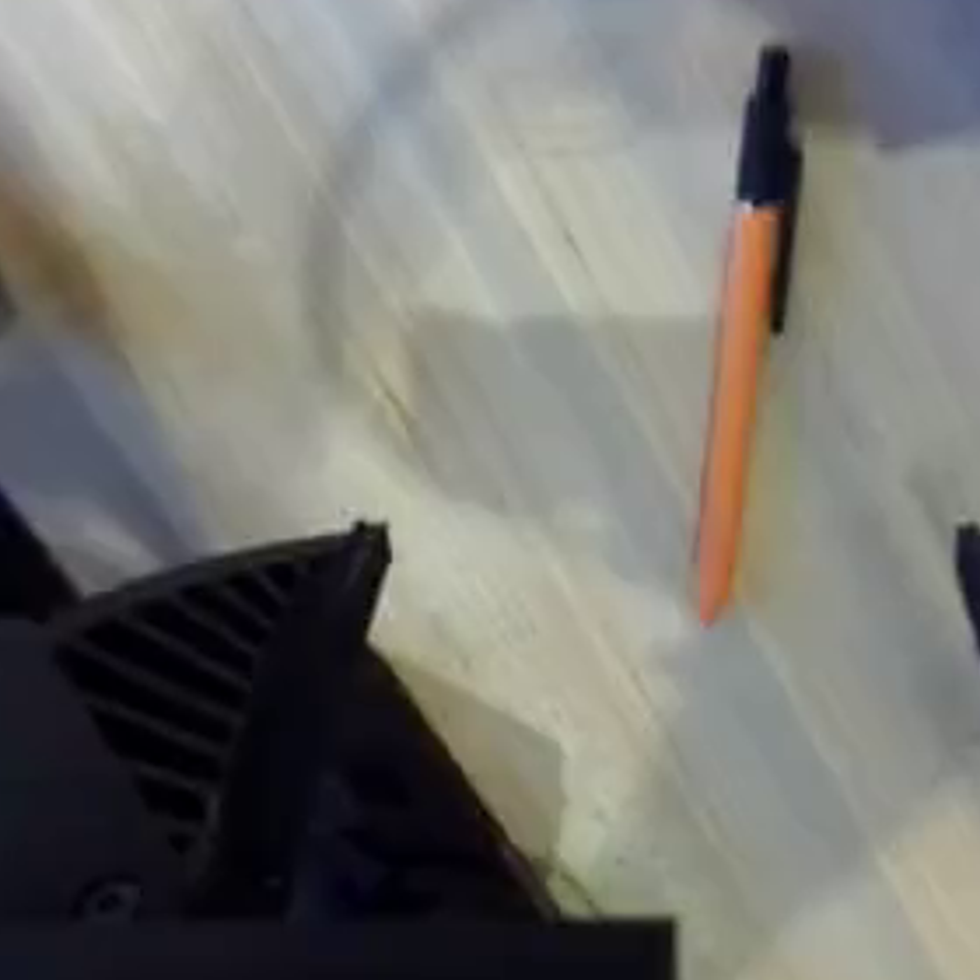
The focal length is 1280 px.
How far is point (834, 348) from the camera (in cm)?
30.8
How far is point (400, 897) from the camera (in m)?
0.377
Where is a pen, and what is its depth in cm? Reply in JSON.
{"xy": [740, 362], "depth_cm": 30.4}
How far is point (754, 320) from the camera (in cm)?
29.9
